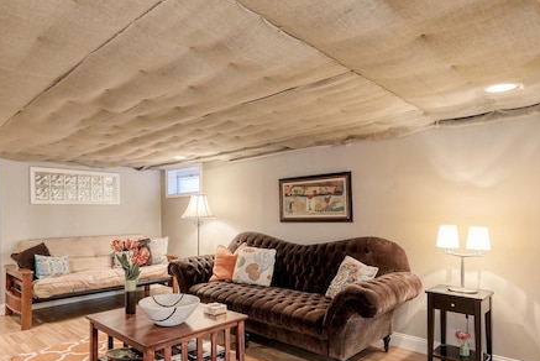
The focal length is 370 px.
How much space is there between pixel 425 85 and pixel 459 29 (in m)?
0.73

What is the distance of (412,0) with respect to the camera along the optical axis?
1.44 metres

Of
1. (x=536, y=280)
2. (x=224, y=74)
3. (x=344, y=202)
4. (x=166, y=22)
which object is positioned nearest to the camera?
(x=166, y=22)

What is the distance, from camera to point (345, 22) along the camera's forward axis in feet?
5.09

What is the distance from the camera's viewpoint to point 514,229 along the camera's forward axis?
305cm

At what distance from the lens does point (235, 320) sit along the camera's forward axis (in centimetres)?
275

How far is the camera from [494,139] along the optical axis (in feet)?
10.4

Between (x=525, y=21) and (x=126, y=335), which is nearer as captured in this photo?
(x=525, y=21)

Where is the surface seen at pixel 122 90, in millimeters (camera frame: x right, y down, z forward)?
(-908, -547, 2193)

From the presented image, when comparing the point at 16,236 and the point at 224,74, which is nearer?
the point at 224,74

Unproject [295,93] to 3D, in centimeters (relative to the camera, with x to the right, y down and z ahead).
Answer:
(15, -55, 241)

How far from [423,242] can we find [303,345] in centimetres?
145

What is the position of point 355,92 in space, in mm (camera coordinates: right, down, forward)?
(526, -555, 2454)

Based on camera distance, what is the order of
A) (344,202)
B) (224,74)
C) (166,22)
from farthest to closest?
(344,202)
(224,74)
(166,22)

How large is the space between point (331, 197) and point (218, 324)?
6.50ft

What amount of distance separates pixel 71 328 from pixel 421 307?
364cm

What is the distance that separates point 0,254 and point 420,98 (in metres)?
4.98

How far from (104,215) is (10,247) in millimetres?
1382

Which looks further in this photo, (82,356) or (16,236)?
(16,236)

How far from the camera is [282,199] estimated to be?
14.7ft

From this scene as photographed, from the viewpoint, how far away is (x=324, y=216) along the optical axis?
162 inches

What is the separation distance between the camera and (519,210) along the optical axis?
3035 millimetres

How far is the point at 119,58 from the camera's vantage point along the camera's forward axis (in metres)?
1.76
